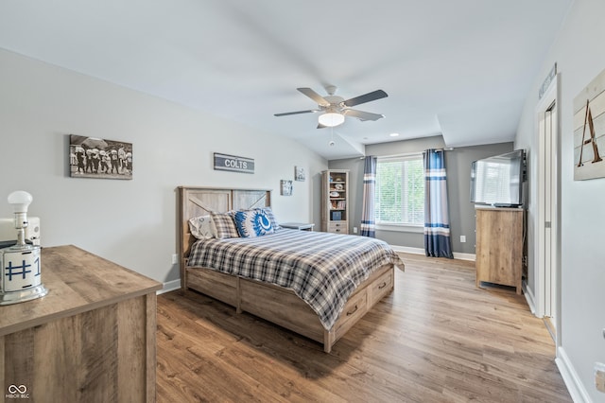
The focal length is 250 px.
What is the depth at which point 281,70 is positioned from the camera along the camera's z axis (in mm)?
2484

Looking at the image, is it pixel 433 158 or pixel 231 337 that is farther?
pixel 433 158

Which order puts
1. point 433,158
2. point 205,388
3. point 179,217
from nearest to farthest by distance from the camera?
point 205,388
point 179,217
point 433,158

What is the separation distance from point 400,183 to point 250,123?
135 inches

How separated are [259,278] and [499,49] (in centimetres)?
291

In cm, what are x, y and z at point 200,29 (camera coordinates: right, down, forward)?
(-77, -130, 191)

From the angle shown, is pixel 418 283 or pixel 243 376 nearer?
pixel 243 376

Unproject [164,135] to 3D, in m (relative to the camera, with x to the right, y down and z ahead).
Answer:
(-1.75, -0.83, 3.21)

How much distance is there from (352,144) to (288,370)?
442cm

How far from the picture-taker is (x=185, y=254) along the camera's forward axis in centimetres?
332

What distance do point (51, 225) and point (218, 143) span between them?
214 centimetres

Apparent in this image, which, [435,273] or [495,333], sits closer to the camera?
[495,333]

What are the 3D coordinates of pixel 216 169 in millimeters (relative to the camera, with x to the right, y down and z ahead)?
(-1288, -477, 3805)

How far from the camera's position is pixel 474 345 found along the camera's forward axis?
2.06 m

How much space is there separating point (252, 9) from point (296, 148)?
369 cm

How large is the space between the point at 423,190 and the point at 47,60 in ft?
18.9

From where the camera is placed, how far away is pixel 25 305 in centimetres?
78

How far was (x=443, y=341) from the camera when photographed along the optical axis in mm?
2117

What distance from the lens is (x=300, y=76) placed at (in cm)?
259

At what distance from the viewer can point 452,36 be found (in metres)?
1.96

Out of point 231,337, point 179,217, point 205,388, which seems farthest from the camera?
point 179,217

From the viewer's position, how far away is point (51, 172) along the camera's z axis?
2373mm

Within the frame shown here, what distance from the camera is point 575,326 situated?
1567mm
